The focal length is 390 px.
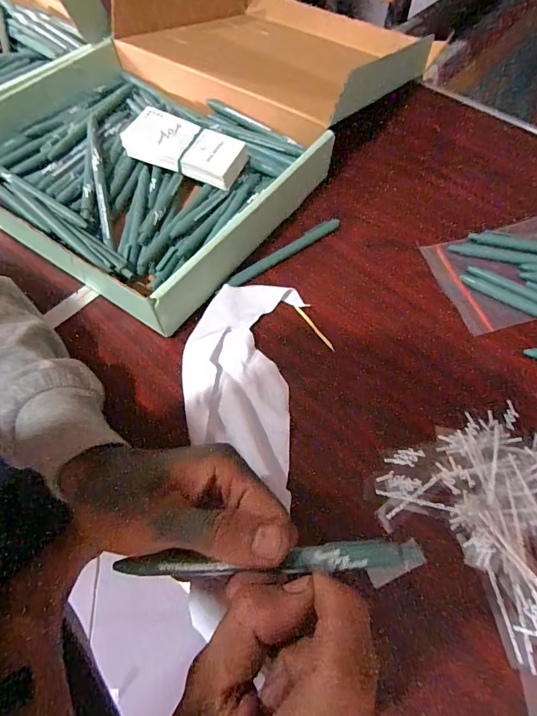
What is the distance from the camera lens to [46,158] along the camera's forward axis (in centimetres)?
40.1

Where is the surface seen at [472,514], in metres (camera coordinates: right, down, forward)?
(0.139, 0.106, 0.266)

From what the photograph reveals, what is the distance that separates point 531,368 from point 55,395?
13.84 inches

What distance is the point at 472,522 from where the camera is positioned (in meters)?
0.264

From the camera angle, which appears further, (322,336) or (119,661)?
(119,661)

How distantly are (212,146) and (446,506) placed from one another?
1.215 ft

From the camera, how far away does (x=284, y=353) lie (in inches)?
12.79

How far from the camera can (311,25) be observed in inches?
21.63

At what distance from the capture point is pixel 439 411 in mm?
305

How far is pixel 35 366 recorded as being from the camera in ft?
0.811

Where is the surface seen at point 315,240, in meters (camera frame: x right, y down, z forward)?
(0.045, -0.112, 0.374)

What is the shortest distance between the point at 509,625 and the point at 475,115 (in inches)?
20.32

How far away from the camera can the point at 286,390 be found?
1.022ft

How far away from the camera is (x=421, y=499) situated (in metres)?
0.273

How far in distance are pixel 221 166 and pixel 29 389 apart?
26.2 cm

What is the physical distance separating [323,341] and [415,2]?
0.675 m

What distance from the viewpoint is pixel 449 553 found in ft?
0.846

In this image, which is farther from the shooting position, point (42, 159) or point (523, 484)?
point (42, 159)

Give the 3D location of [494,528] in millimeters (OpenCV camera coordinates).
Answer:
(150, 113, 261)

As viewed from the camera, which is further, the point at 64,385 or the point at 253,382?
the point at 253,382

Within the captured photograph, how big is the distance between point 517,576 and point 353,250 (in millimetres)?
278

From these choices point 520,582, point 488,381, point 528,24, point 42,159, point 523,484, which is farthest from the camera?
point 528,24

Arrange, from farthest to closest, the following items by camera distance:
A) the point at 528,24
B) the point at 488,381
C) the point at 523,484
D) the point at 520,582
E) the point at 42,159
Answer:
the point at 528,24 > the point at 42,159 > the point at 488,381 > the point at 523,484 > the point at 520,582
